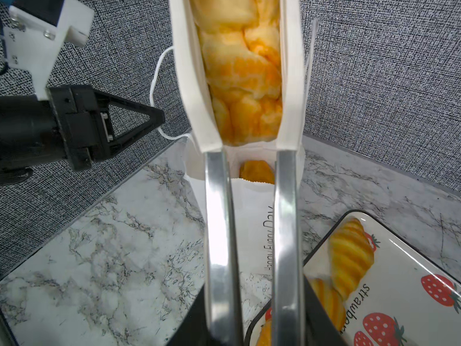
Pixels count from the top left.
how wide the striped croissant at (349, 245) is, in cm? Answer in JSON.
Answer:
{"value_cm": 7.8}
how far away is the strawberry-printed tray from the camera in this shot
Answer in cm. Answer in JSON.
Answer:
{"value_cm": 35.0}
distance camera the striped croissant at (349, 245)
Answer in cm. Answer in JSON.
Answer:
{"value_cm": 37.1}
